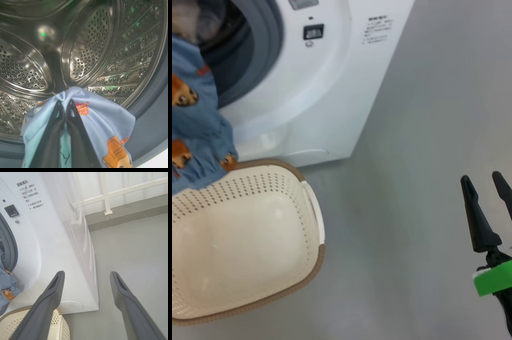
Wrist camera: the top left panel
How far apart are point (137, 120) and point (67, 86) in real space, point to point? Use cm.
31.5
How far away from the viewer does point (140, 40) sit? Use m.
0.342
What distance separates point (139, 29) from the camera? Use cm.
34.1
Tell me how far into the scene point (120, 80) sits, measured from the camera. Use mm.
390
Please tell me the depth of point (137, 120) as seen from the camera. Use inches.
7.8
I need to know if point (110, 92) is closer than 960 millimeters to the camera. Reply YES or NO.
YES
